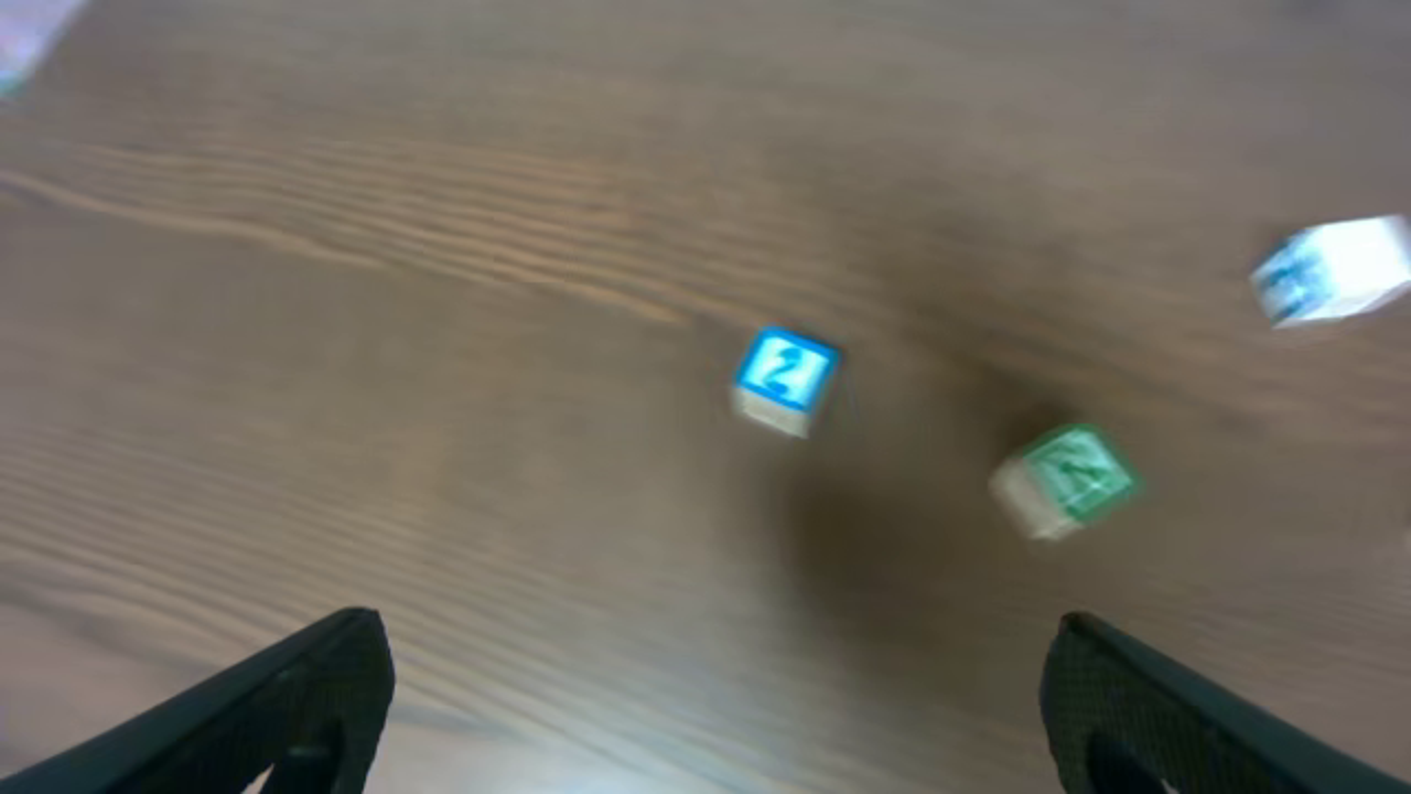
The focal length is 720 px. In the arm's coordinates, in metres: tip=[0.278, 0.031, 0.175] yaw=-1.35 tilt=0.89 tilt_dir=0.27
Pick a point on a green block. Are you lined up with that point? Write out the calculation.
Green block: pixel (1065, 479)
Going straight down, the gripper lands at: (739, 698)
Error right in the picture ~ 0.117 m
Error up in the picture ~ 0.071 m
Picture right, in the arm's axes = (cos(yaw), sin(yaw)) = (cos(-1.35), sin(-1.35)) = (0.219, -0.976)
Picture up, in the arm's axes = (-sin(yaw), cos(yaw)) = (0.976, 0.219)
Move = error right * picture right + error up * picture up = 0.117 * (0.219, -0.976) + 0.071 * (0.976, 0.219) = (0.095, -0.099) m
Target = tip + move = (0.278, 0.031) + (0.095, -0.099) = (0.373, -0.068) m
Length of the move = sqrt(0.095**2 + (-0.099)**2) = 0.137 m
Lined up (within 0.02 m)? 0.137 >= 0.02, so no
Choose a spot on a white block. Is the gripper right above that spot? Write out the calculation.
White block: pixel (1334, 270)
Going straight down, the gripper lands at: (739, 698)
Error right in the picture ~ 0.233 m
Error up in the picture ~ 0.153 m
Picture right, in the arm's axes = (cos(yaw), sin(yaw)) = (cos(-1.35), sin(-1.35)) = (0.219, -0.976)
Picture up, in the arm's axes = (-sin(yaw), cos(yaw)) = (0.976, 0.219)
Move = error right * picture right + error up * picture up = 0.233 * (0.219, -0.976) + 0.153 * (0.976, 0.219) = (0.200, -0.194) m
Target = tip + move = (0.278, 0.031) + (0.200, -0.194) = (0.478, -0.163) m
Length of the move = sqrt(0.200**2 + (-0.194)**2) = 0.279 m
Lined up (within 0.02 m)? 0.279 >= 0.02, so no
